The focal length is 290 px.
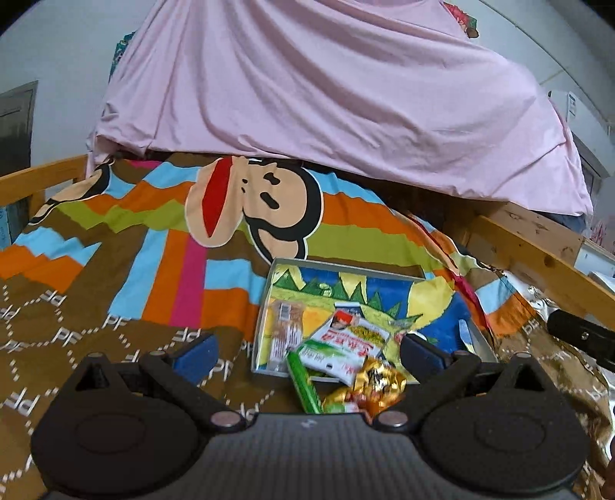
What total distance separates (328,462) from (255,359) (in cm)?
28.4

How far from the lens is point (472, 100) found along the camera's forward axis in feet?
1.859

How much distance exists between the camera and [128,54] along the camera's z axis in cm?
53.7

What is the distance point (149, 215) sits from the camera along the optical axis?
46.1cm

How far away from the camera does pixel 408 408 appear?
64 millimetres

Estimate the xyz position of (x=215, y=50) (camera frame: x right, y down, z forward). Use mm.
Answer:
(-284, -649, 637)

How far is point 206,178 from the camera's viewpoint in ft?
1.867

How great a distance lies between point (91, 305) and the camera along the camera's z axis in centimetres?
28.8

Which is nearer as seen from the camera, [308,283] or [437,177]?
[308,283]

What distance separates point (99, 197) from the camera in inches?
19.56

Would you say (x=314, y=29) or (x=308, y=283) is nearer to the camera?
(x=308, y=283)

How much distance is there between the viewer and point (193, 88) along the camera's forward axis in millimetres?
661

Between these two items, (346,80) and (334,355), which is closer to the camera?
(334,355)

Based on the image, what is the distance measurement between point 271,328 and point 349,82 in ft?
2.049

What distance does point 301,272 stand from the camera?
51.9 centimetres

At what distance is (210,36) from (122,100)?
1.083 ft

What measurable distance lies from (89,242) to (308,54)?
68.1 cm

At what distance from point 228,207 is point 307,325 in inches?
11.07

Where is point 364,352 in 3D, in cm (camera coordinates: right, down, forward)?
(6.9, 10.8, 34.8)

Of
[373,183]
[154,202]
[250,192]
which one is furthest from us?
[373,183]

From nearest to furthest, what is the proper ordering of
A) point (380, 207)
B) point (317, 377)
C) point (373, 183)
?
1. point (317, 377)
2. point (380, 207)
3. point (373, 183)

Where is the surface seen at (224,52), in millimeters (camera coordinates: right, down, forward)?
(-256, -640, 641)

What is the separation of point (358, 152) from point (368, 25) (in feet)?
1.301
